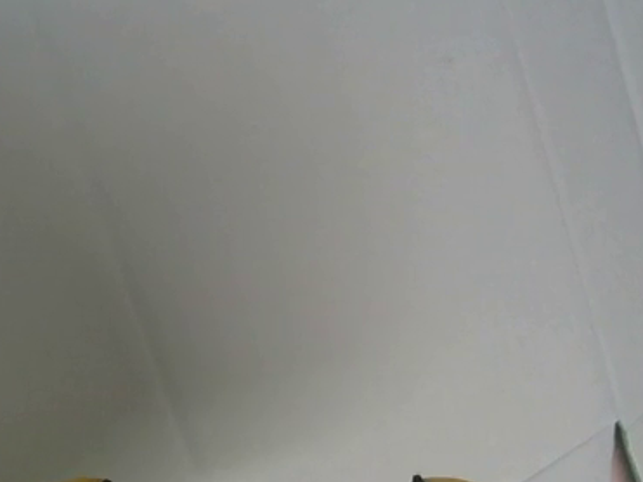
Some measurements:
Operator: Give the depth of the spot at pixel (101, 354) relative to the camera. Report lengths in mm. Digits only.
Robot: 116
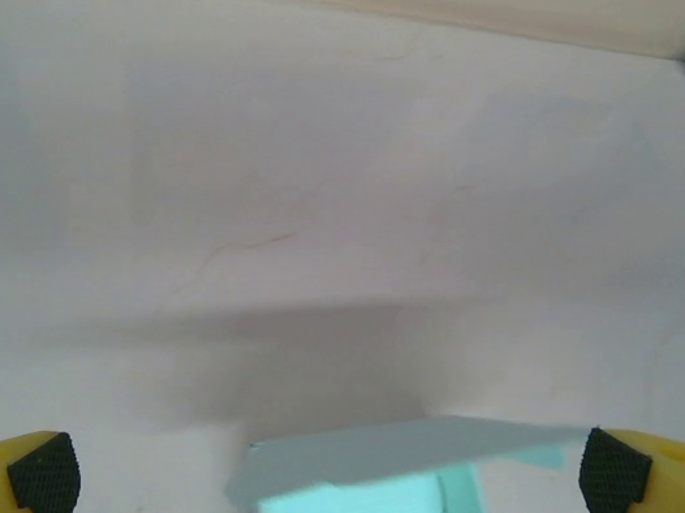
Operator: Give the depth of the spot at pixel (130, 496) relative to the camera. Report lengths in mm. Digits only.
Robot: 319
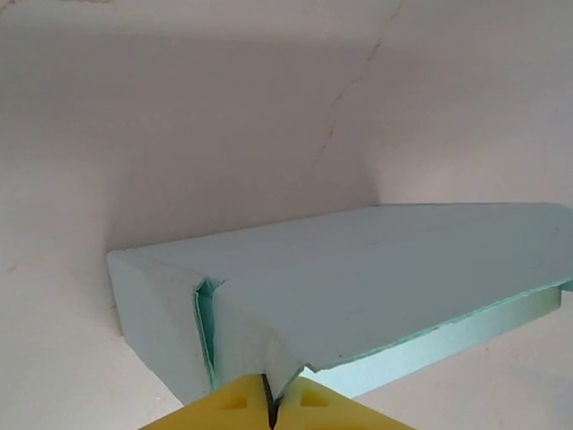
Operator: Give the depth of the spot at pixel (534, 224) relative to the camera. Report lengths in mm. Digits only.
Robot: 175
